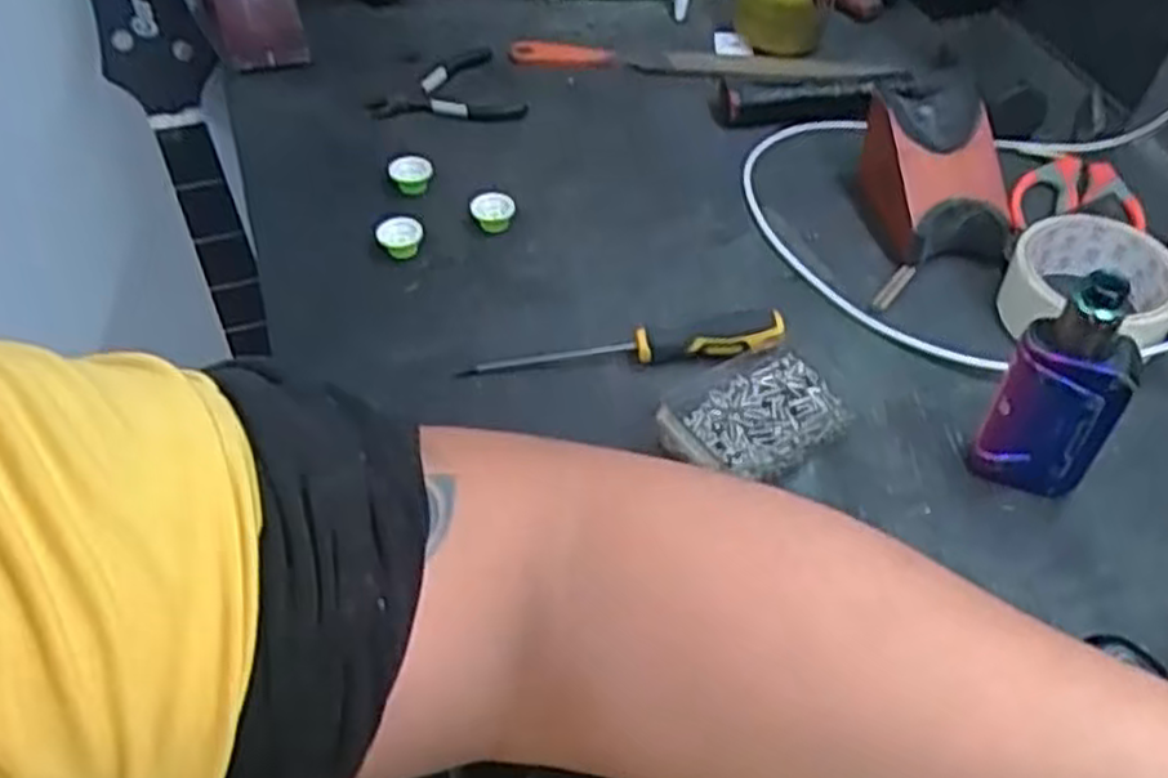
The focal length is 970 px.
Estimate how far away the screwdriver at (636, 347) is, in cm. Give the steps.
Opposite edges: (458, 376), (787, 327)
Actual size across the view: about 17.5 cm
Apparent size = sqrt((787 - 458)^2 + (376 - 327)^2) = 333 px
Depth = focal length * actual size / apparent size = 970 * 17.5 / 333 = 51.0 cm
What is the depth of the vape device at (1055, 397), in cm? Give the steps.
Opposite edges: (1117, 274), (1021, 491)
Actual size across the view: about 10.7 cm
Apparent size = sqrt((1117 - 1021)^2 + (491 - 274)^2) = 237 px
Depth = focal length * actual size / apparent size = 970 * 10.7 / 237 = 43.8 cm
